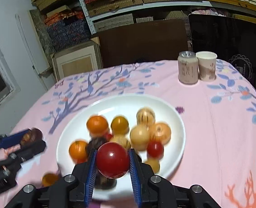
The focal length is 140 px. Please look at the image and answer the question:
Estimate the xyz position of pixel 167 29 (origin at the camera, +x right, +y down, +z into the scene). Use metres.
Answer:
(0.359, -0.674, 1.082)

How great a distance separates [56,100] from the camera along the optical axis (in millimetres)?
511

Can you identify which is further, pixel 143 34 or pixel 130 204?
pixel 143 34

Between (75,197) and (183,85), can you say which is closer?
(75,197)

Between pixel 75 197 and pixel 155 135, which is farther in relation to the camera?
pixel 155 135

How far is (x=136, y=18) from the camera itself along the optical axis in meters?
1.15

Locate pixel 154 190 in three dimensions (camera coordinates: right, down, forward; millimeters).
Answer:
(17, 50, 69)

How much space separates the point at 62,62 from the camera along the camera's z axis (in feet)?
4.66

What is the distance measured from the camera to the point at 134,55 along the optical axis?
1.28 metres

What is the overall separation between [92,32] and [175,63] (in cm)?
108.8

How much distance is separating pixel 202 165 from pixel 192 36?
3.658ft

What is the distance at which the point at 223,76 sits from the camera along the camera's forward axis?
398 millimetres

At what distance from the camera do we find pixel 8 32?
2.921 feet

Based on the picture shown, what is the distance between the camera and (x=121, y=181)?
20.4 cm

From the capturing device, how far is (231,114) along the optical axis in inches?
10.39

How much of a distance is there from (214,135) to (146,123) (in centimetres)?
14.9

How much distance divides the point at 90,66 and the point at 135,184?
1.41 m

